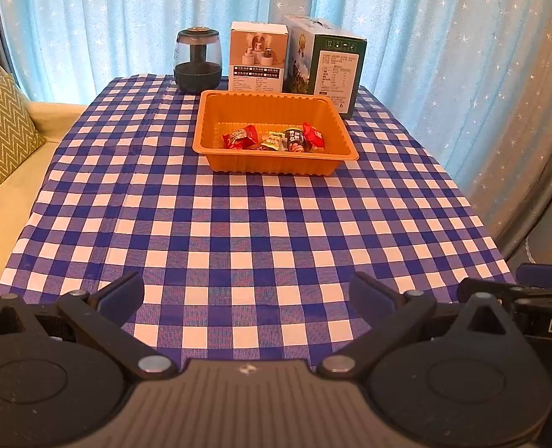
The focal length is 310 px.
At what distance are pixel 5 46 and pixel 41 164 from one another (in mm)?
661

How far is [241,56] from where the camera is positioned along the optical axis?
0.656m

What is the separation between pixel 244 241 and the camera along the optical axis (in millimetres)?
437

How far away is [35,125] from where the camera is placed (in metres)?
1.021

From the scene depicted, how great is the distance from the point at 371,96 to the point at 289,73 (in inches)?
10.87

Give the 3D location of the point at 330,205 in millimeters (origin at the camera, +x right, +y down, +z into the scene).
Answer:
(90, -29, 511)

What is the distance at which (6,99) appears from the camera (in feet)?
2.747

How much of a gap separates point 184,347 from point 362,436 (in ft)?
1.033

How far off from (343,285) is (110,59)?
3.773 feet

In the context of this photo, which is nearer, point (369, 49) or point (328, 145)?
point (328, 145)

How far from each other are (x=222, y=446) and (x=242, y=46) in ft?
2.456

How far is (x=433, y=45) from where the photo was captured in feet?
2.655

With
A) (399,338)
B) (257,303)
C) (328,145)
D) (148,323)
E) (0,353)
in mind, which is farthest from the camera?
(328,145)

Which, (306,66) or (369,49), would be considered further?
(369,49)

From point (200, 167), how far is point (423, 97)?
2.810 ft

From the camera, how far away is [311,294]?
39.1 centimetres

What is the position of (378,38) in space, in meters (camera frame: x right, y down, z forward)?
(0.335, -0.565, 0.812)

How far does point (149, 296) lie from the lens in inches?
13.97

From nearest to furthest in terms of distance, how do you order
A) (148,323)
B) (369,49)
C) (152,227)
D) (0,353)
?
1. (0,353)
2. (148,323)
3. (152,227)
4. (369,49)

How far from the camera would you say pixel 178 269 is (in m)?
0.388

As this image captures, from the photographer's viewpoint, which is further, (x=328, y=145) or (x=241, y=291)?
(x=328, y=145)

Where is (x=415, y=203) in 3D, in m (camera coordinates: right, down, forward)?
(0.261, -0.033, 0.542)

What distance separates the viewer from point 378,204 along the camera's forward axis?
52.6 centimetres
